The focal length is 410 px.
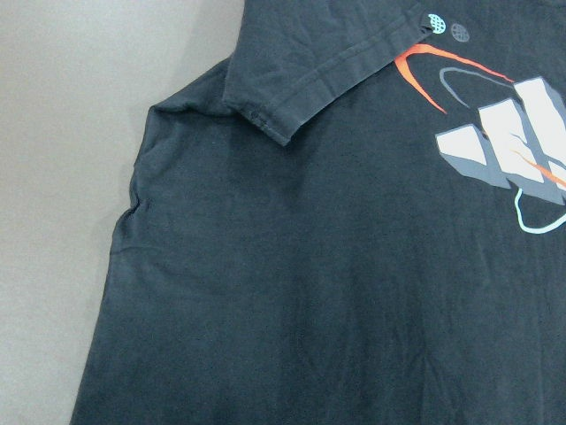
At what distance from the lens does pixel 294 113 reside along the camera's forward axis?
0.235 m

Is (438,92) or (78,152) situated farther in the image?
(438,92)

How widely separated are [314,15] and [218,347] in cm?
21.8

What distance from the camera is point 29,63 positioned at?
23.3cm

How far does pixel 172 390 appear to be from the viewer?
0.197m

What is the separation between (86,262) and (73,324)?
0.101 feet

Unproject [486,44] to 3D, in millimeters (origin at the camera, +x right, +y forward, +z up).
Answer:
(165, 332, 138)

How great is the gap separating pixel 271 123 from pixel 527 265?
0.642 feet

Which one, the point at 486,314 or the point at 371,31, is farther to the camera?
the point at 371,31

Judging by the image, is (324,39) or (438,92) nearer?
(324,39)

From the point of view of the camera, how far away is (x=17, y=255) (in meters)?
0.203

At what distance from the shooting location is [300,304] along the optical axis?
224 mm

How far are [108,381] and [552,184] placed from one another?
1.050 feet

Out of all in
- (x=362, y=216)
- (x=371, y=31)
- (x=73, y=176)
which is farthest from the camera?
(x=371, y=31)

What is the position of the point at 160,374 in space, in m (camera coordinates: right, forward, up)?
(-0.059, 0.198, -0.077)

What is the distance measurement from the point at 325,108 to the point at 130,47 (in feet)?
0.416

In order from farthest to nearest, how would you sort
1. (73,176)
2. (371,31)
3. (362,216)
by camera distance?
1. (371,31)
2. (362,216)
3. (73,176)

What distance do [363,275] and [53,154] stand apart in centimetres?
18.4

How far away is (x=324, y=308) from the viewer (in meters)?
0.226

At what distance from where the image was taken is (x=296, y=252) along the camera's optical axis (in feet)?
0.763

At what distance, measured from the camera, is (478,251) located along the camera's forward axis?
26.6cm

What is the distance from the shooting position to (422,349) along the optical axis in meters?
0.233

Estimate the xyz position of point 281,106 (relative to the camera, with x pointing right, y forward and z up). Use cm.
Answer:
(-0.1, 23.3, 6.1)
